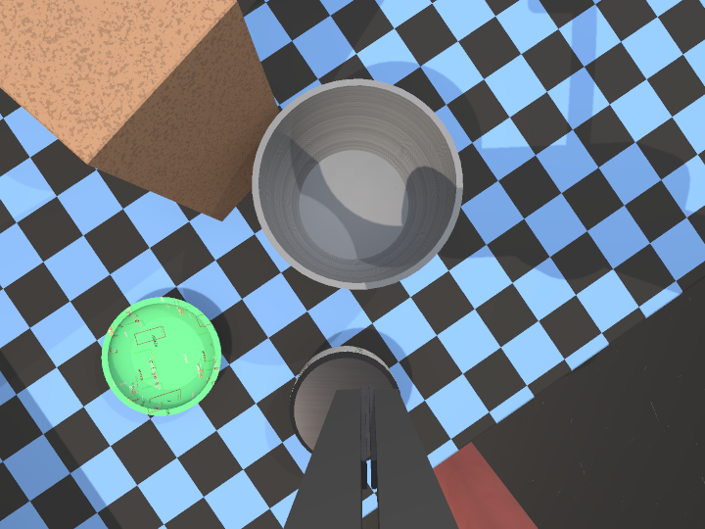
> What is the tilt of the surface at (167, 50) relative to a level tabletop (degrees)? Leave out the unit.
0
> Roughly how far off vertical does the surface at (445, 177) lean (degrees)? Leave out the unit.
4
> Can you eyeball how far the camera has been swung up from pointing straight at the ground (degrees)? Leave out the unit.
2
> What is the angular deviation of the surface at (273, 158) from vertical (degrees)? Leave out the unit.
4
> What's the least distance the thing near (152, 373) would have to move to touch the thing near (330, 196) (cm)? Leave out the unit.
8.8
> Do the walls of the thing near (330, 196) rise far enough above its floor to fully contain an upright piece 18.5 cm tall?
no
